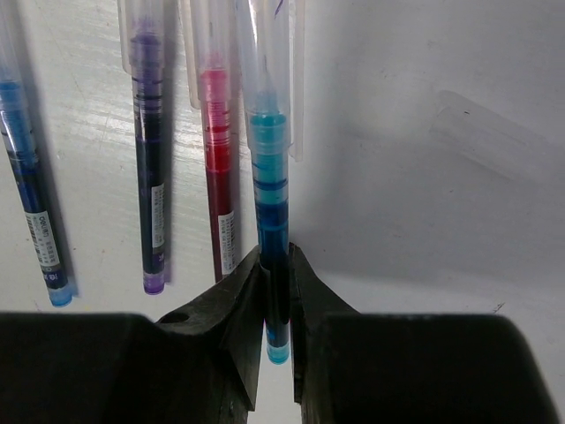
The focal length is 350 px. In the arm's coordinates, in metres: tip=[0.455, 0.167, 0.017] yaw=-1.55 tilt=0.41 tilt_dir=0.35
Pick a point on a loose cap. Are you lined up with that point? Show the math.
Loose cap: pixel (490, 132)
Where the gripper would land: (277, 252)
Offset right in the picture ≈ 0.073 m
Offset up in the picture ≈ 0.055 m
Picture right, in the arm's axes = (cos(yaw), sin(yaw)) = (cos(-1.55), sin(-1.55)) = (0.021, -1.000)
Picture up, in the arm's axes = (-sin(yaw), cos(yaw)) = (1.000, 0.021)
Move = offset right × picture right + offset up × picture up = 0.073 × (0.021, -1.000) + 0.055 × (1.000, 0.021) = (0.057, -0.072) m
New position = tip + move = (0.455, 0.167) + (0.057, -0.072) = (0.512, 0.095) m
Length of the move = √(0.057² + (-0.072)²) = 0.092 m
Lined up (within 0.02 m)? 0.092 ≥ 0.02, so no
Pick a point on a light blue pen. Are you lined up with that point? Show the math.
Light blue pen: pixel (269, 193)
Where the gripper would land: (277, 252)
Offset right in the picture ≈ 0.005 m (measured in the arm's xy plane; from this camera angle, the point appears left of the landing spot)
Offset up in the picture ≈ 0.044 m
Picture right, in the arm's axes = (cos(yaw), sin(yaw)) = (cos(-1.55), sin(-1.55)) = (0.021, -1.000)
Picture up, in the arm's axes = (-sin(yaw), cos(yaw)) = (1.000, 0.021)
Move = offset right × picture right + offset up × picture up = 0.005 × (0.021, -1.000) + 0.044 × (1.000, 0.021) = (0.044, -0.004) m
New position = tip + move = (0.455, 0.167) + (0.044, -0.004) = (0.499, 0.163) m
Length of the move = √(0.044² + (-0.004)²) = 0.044 m
Lined up (within 0.02 m)? 0.044 ≥ 0.02, so no
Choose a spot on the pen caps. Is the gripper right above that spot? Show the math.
Pen caps: pixel (212, 35)
Where the gripper would land: (277, 252)
Offset right in the picture ≈ -0.018 m
Offset up in the picture ≈ 0.084 m
Picture right, in the arm's axes = (cos(yaw), sin(yaw)) = (cos(-1.55), sin(-1.55)) = (0.021, -1.000)
Picture up, in the arm's axes = (-sin(yaw), cos(yaw)) = (1.000, 0.021)
Move = offset right × picture right + offset up × picture up = -0.018 × (0.021, -1.000) + 0.084 × (1.000, 0.021) = (0.084, 0.020) m
New position = tip + move = (0.455, 0.167) + (0.084, 0.020) = (0.539, 0.187) m
Length of the move = √(0.084² + 0.020²) = 0.086 m
Lined up (within 0.02 m)? 0.086 ≥ 0.02, so no
